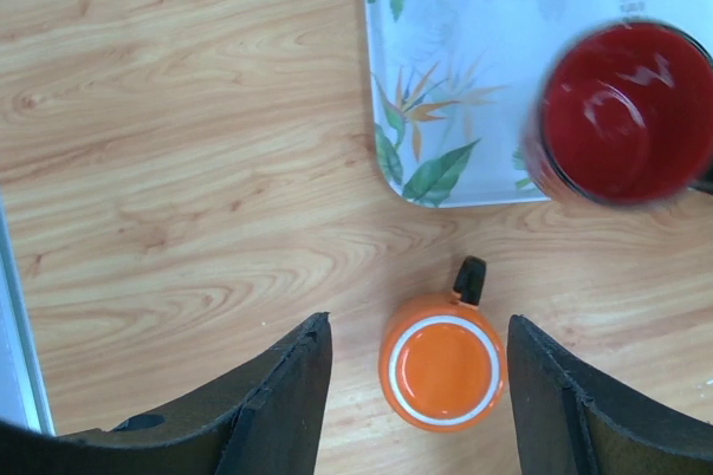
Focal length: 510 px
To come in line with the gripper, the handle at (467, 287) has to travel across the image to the left.
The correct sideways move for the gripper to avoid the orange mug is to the left.
